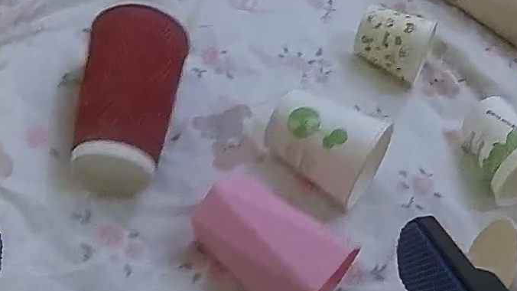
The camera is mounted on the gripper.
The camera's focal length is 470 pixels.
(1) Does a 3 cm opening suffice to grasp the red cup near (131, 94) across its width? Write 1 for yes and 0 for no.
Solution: 0
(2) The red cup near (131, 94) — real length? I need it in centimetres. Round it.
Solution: 14
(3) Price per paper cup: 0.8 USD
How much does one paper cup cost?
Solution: One paper cup costs 0.8 USD.
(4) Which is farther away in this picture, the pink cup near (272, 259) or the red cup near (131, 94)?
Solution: red cup
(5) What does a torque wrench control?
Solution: A torque wrench controls how tightly a bolt or nut is turned.
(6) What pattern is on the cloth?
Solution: The cloth has a floral pattern.
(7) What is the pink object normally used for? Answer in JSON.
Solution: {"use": "holding drinks"}
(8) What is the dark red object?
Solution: It is a tall cup lying on its side.
